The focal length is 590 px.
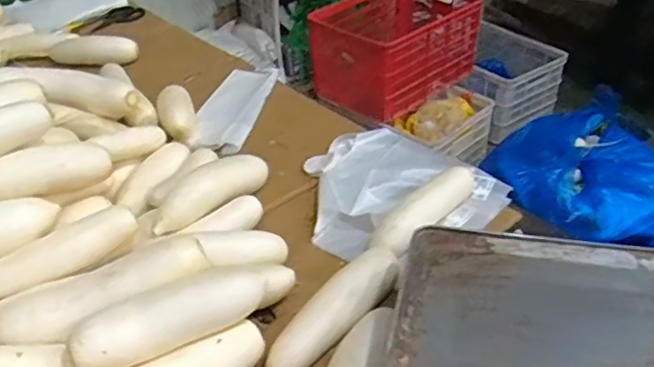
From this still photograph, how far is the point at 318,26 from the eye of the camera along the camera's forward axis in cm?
201.2

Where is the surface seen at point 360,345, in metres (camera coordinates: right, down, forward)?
(0.038, 0.183, 0.665)

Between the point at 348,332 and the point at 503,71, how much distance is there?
2.145m

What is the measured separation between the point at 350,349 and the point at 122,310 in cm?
25.3

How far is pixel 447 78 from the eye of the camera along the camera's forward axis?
84.71 inches

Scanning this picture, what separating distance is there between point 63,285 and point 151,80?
30.78 inches

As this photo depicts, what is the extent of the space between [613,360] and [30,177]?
28.89 inches

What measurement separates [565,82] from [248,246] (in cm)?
193.2

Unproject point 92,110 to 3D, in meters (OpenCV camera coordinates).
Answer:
(-0.381, -0.118, 0.973)

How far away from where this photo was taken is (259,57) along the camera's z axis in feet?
7.137

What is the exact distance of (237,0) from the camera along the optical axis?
2195 mm

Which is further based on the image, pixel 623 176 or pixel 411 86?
pixel 411 86

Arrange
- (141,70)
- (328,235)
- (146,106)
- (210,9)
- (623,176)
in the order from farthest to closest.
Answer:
1. (210,9)
2. (623,176)
3. (141,70)
4. (146,106)
5. (328,235)

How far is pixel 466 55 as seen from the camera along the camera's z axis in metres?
2.226

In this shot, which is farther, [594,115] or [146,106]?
[594,115]

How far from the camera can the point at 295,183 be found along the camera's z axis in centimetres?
100.8

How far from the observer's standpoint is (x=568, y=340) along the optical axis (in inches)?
23.53

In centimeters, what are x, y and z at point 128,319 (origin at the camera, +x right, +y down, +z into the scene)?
(-21.1, 14.5, 63.3)

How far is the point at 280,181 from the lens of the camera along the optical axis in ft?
3.369

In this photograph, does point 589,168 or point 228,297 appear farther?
point 589,168

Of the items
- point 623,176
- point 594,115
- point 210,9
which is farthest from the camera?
point 210,9

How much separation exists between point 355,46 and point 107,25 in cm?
81.6

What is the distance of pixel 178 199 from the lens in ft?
2.826
